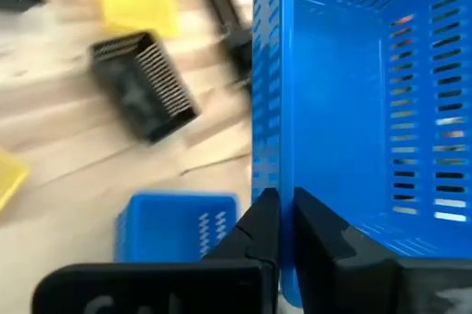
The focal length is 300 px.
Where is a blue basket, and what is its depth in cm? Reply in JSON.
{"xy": [373, 48], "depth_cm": 21.2}
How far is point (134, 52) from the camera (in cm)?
49.1
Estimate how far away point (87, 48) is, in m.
0.444
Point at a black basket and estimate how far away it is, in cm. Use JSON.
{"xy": [135, 74], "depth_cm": 49.2}
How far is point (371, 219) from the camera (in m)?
0.198
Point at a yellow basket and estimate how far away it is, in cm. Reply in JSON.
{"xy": [137, 2], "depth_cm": 52.0}
